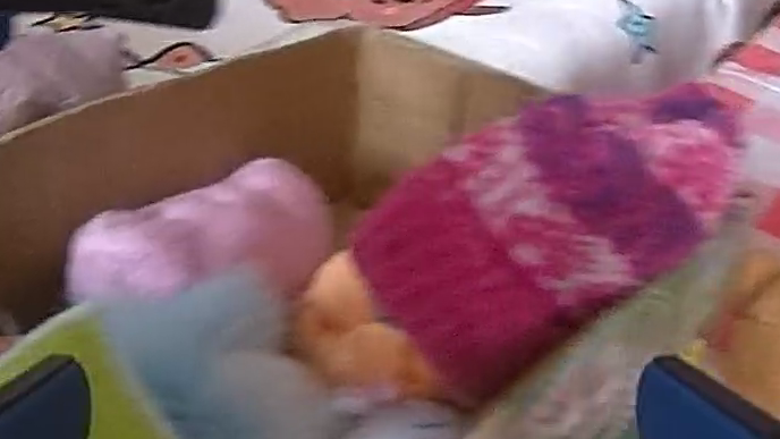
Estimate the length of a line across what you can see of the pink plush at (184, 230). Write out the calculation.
True size ~ 9.8 cm
Endpoints: (75, 233), (332, 226)
Apparent size = sqrt((332 - 75)**2 + (233 - 226)**2) = 257 px
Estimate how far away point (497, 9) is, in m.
0.894
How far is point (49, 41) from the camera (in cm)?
58.1
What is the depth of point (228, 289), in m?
0.252
